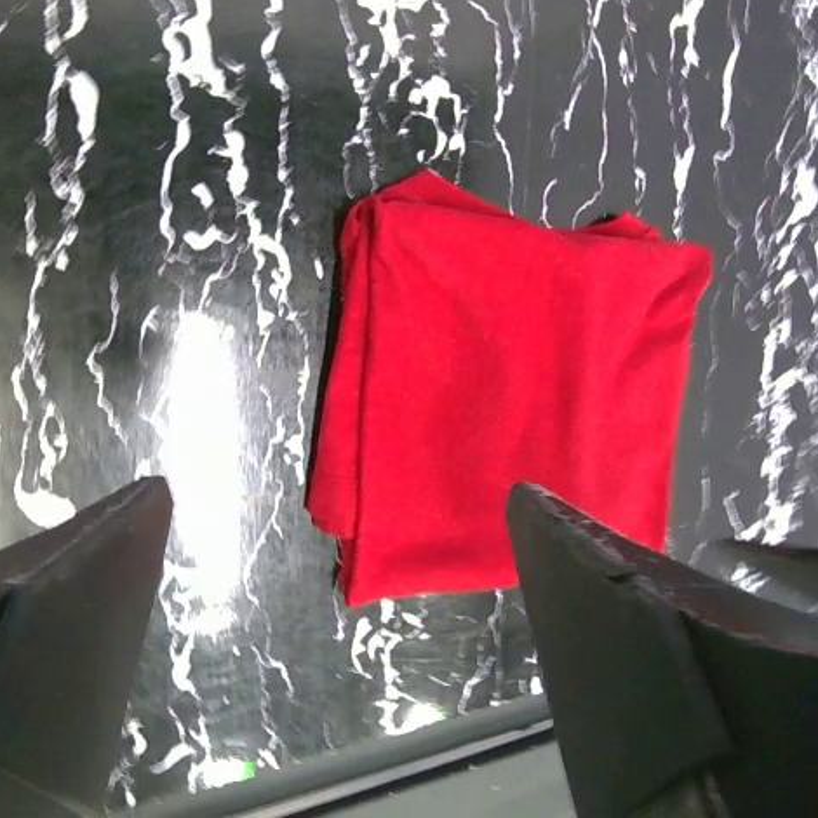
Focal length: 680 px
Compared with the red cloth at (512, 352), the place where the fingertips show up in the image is lower.
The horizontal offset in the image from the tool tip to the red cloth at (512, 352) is 93 mm to the right.
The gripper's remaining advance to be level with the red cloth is 189 mm.
